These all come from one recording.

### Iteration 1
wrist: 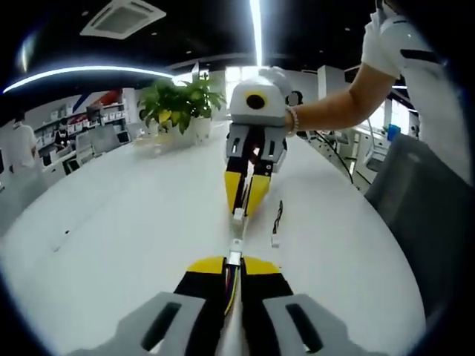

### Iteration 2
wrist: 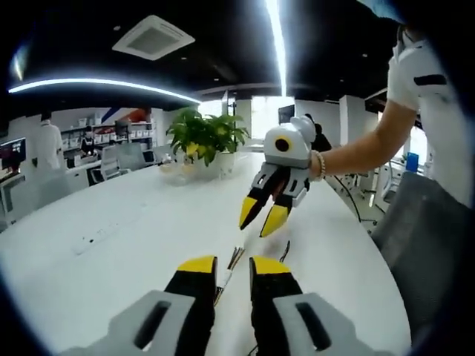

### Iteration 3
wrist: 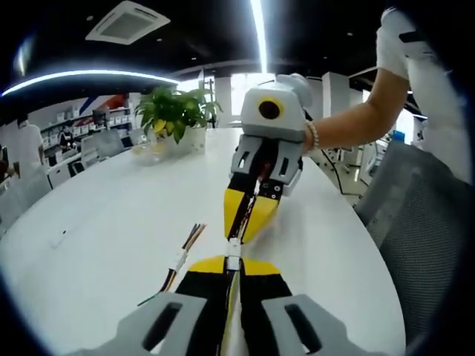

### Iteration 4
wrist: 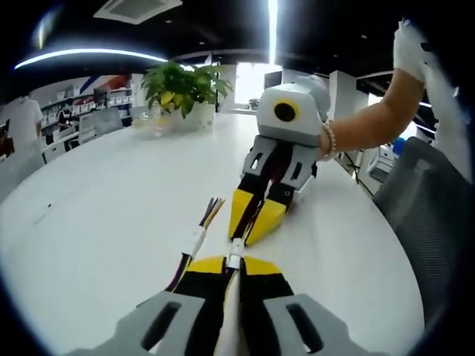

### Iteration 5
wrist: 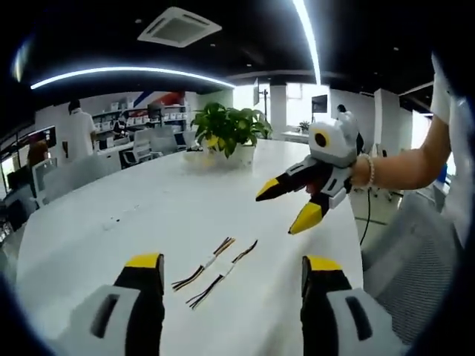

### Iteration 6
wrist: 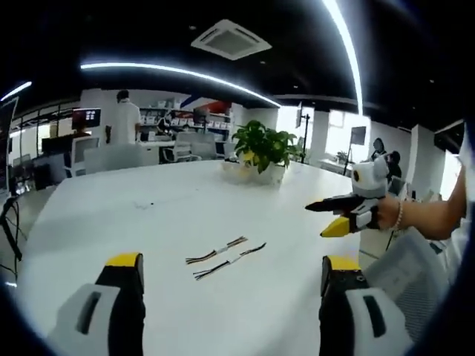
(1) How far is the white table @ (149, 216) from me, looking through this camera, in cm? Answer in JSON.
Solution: {"result_cm": 40.4}
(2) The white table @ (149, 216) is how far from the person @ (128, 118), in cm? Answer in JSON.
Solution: {"result_cm": 227.5}
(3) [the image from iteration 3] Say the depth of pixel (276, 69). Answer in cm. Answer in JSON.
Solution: {"result_cm": 401.3}
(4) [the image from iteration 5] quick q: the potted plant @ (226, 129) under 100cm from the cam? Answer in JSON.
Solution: {"result": true}
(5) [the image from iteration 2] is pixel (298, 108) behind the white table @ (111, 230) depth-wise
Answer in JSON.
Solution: {"result": true}
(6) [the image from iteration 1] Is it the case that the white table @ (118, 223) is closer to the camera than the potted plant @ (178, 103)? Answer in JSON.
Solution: {"result": true}
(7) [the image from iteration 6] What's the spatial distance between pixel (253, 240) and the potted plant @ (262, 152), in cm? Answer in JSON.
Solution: {"result_cm": 48.7}
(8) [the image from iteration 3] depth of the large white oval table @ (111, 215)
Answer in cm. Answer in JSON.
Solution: {"result_cm": 25.0}
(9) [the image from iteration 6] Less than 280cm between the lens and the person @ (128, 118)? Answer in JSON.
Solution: {"result": true}
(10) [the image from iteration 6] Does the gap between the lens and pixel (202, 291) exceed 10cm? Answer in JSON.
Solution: {"result": true}
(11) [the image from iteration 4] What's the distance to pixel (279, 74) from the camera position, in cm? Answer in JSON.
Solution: {"result_cm": 222.0}
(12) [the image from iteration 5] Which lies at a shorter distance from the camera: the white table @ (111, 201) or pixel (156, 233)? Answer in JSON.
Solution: {"result": "pixel (156, 233)"}
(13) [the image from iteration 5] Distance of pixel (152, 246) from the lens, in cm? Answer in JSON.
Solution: {"result_cm": 28.0}
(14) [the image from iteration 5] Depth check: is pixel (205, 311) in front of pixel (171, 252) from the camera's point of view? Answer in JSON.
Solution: {"result": true}
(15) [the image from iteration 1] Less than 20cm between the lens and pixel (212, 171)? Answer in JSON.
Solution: {"result": false}
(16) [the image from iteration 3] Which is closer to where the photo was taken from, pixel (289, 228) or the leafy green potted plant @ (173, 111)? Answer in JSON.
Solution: {"result": "pixel (289, 228)"}
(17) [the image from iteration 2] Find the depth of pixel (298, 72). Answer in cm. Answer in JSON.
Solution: {"result_cm": 307.9}
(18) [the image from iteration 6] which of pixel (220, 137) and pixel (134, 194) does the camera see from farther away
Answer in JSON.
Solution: {"result": "pixel (220, 137)"}
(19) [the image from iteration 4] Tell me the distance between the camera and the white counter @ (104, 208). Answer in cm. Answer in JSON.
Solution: {"result_cm": 16.1}
